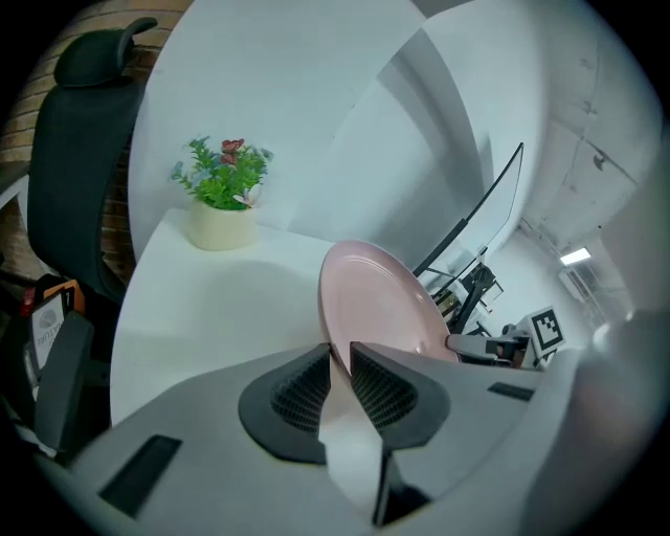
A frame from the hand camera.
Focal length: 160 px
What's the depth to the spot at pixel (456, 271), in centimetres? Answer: Its depth is about 133.5 centimetres.
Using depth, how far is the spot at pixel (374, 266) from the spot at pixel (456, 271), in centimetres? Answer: That's roughly 158.8 centimetres.
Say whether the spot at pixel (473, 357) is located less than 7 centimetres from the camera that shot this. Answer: Nope
